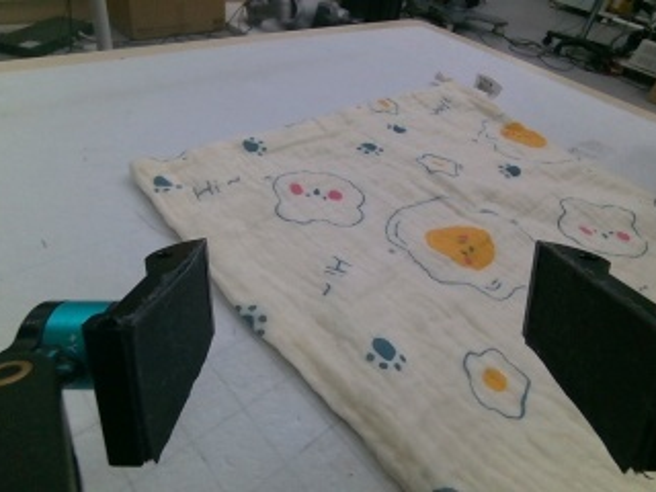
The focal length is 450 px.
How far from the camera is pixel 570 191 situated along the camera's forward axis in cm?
30.9

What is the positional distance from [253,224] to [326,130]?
12.3cm

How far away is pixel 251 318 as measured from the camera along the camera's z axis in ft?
0.602

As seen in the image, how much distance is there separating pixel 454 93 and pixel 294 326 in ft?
1.051

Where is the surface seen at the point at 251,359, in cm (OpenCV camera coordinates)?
(-2.9, 4.3, 16.9)

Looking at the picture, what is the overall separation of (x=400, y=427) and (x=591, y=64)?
363.2 cm

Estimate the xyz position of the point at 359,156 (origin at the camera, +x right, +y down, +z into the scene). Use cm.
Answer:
(2.1, -6.0, 29.9)

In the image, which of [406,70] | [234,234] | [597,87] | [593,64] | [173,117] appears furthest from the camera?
[593,64]

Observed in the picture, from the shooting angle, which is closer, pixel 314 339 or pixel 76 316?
pixel 76 316

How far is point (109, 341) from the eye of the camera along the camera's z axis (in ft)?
0.209

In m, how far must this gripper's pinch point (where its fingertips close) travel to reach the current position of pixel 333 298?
0.087

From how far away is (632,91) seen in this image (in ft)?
8.921

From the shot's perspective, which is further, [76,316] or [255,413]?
[255,413]

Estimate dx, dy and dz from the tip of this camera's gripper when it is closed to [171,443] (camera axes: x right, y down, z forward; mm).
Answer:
(-59, 56, 28)

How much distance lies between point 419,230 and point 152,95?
21.7 cm

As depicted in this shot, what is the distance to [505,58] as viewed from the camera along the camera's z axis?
540 millimetres

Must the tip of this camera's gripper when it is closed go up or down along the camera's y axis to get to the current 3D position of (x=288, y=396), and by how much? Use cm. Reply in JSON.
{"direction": "down", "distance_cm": 4.7}

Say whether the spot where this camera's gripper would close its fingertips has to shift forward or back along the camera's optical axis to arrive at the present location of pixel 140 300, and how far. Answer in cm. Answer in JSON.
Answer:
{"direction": "back", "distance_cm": 4.2}

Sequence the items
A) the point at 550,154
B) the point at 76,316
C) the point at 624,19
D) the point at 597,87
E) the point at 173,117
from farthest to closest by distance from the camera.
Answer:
1. the point at 624,19
2. the point at 597,87
3. the point at 550,154
4. the point at 173,117
5. the point at 76,316

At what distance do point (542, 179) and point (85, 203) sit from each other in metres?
0.291

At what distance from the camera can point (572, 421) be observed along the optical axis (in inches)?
6.70

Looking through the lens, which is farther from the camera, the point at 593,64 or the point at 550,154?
the point at 593,64

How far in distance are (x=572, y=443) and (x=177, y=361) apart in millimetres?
153

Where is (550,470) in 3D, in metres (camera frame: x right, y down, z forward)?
(0.078, 0.078, 0.154)

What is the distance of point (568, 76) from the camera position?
2.741m

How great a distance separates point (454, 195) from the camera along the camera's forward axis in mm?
280

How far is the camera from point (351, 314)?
19.4 cm
